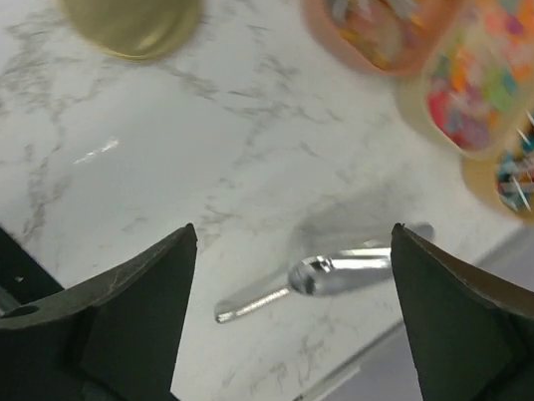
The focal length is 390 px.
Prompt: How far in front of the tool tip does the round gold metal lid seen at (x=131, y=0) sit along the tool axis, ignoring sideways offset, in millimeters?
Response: In the pointing direction, the distance still to close between the jaws and the round gold metal lid seen at (x=131, y=0) is 155 mm.

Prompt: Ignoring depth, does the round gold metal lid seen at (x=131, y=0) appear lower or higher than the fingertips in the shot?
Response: The round gold metal lid seen at (x=131, y=0) is higher in the shot.

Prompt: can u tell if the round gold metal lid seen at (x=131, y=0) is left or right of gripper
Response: Relative to the gripper, the round gold metal lid seen at (x=131, y=0) is on the left.

